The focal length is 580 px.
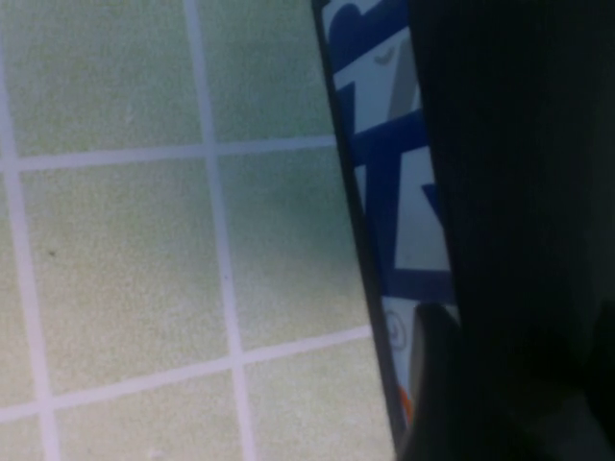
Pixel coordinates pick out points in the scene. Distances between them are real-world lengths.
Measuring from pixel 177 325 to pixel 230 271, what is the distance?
0.055 ft

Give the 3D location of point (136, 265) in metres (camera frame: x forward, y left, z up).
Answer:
(0.125, 0.036, -0.005)

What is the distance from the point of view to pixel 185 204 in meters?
0.13

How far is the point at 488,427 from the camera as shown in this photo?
6.6 centimetres

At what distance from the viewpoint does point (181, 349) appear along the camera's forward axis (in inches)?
5.08

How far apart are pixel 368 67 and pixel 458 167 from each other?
3.0 cm

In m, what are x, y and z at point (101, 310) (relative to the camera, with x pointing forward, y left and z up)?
(0.122, 0.043, -0.014)

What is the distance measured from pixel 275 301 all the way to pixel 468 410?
0.07 m

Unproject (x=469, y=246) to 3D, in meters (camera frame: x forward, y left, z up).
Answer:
(0.123, -0.034, -0.001)

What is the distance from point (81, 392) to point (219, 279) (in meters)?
0.04

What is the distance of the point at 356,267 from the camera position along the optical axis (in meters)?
0.15

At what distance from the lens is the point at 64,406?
0.392 feet

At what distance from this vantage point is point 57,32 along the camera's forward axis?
119 mm

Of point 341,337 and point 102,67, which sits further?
point 341,337

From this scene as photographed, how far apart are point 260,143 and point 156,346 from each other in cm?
5.2

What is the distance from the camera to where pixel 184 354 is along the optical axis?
12.9cm

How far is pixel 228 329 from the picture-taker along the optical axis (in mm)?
133

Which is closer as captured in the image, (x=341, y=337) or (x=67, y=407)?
(x=67, y=407)

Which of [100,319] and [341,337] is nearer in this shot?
[100,319]

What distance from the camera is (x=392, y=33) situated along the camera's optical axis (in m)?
0.12
